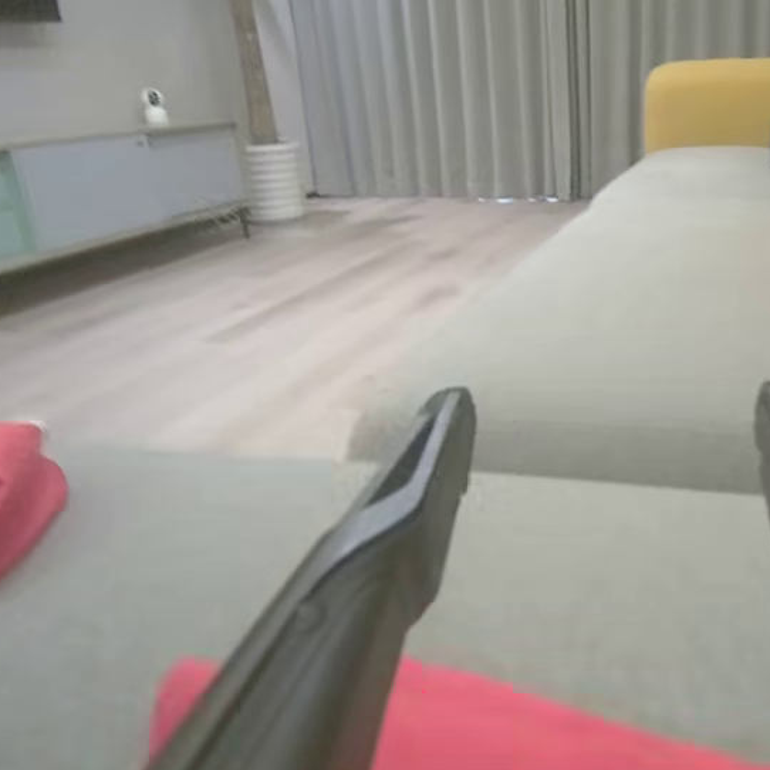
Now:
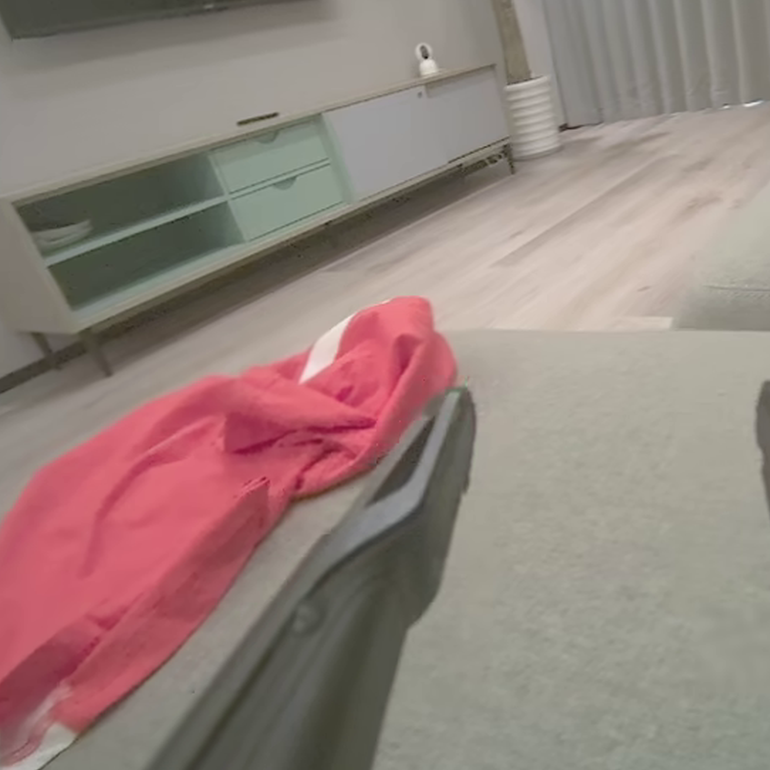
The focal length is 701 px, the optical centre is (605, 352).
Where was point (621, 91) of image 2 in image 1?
[377, 168]
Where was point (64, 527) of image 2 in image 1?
out of view
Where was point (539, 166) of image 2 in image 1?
[278, 233]
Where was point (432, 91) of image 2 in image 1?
[156, 142]
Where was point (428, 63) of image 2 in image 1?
[156, 110]
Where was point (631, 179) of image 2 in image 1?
[374, 261]
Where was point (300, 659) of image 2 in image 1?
on the gripper
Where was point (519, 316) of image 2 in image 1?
[222, 401]
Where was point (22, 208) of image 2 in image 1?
out of view
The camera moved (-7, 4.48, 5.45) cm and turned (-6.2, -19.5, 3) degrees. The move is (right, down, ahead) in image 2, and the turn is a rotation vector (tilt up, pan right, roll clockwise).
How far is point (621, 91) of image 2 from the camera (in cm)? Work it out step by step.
Same point in image 1: (377, 168)
Lens distortion: small
Corrected for the turn = (377, 168) rotated by (6.2, 19.5, -3) degrees = (609, 102)
Parallax in x = 609 - 621 = -12 px
Pixels from centre = 609 - 605 = 4 px
Depth = (focal length * move right - pixels from centre * move ahead) / parallax = (701 * (-7) - 4 * 5.45) / (-12) = (-4907 - 21.8) / (-12) = -4928.8 / (-12) = 410.7 cm
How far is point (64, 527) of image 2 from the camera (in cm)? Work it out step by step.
Same point in image 1: out of view, so can't triangulate
Estimated depth: about 37.9 cm
